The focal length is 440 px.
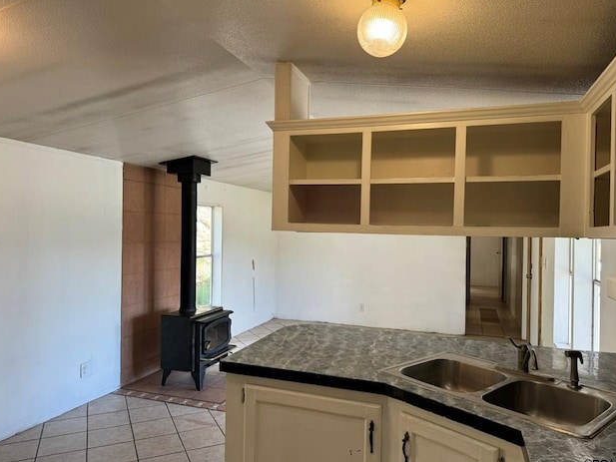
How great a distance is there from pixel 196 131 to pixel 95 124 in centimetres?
73

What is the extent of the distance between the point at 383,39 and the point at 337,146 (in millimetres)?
1107

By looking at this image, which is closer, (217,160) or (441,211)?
(441,211)

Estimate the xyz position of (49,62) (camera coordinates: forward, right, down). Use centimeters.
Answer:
(202, -120, -78)

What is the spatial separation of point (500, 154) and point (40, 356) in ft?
11.0

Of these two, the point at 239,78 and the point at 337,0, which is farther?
the point at 239,78

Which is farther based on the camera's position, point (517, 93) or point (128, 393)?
point (128, 393)

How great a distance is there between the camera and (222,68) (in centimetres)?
232

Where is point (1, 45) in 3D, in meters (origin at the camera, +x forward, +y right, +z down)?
(1.84, -1.30, -0.79)

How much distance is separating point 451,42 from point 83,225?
3080 mm

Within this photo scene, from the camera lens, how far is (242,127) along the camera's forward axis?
3.50 meters

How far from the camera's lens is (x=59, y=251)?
3.33 m

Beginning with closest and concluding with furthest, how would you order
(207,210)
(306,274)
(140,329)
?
(140,329)
(207,210)
(306,274)

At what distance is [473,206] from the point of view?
2249mm

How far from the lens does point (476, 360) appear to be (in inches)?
79.4

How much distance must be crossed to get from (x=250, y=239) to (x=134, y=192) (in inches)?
92.0

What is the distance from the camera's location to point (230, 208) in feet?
18.7

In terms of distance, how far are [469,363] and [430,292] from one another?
4316 mm

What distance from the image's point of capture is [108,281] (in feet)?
12.5

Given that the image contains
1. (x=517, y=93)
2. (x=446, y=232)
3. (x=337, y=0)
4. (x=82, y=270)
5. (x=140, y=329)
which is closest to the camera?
(x=337, y=0)

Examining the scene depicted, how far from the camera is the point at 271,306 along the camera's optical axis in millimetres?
6973

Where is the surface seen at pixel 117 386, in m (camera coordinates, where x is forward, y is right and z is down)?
(3.93, -1.72, 1.41)

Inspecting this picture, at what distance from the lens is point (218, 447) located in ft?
9.57
